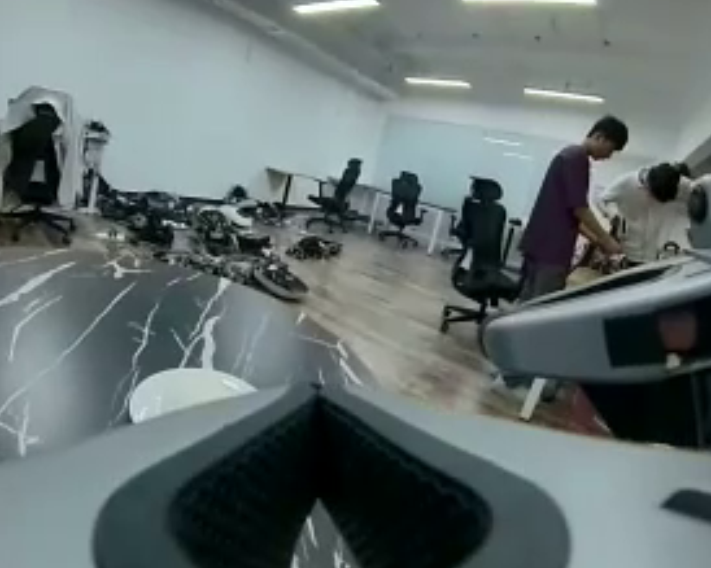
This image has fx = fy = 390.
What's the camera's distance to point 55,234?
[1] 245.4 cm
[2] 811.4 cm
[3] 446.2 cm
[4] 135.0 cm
1
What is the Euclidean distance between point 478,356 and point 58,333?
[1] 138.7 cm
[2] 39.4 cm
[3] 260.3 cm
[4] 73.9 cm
3
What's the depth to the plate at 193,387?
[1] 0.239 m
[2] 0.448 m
2
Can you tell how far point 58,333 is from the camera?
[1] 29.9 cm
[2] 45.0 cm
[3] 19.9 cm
2
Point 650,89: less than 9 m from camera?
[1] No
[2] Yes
2
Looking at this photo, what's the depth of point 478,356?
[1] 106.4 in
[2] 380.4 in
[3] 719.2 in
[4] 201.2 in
1
